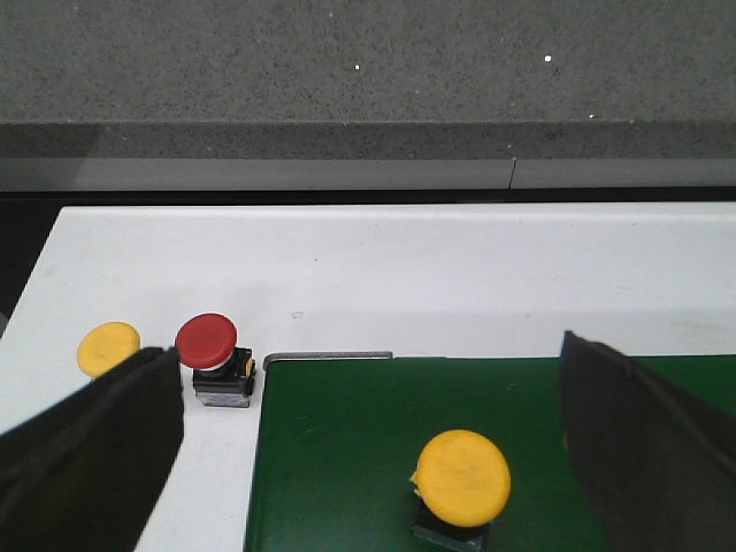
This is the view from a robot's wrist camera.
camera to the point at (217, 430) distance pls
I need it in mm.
392

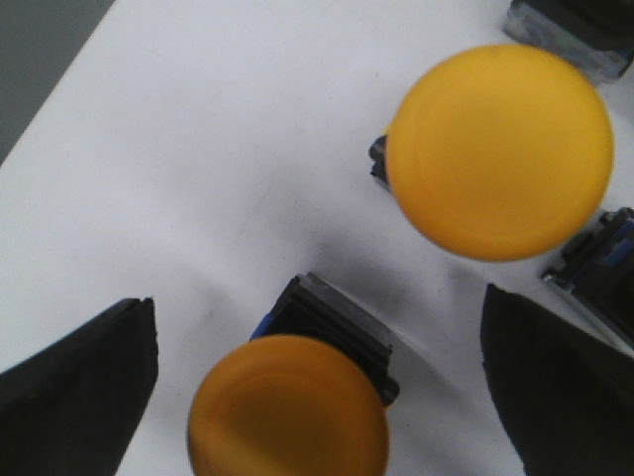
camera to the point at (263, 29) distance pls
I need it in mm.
165

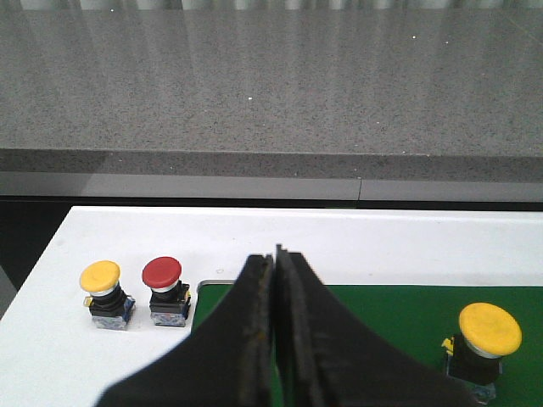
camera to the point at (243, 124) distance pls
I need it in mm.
593

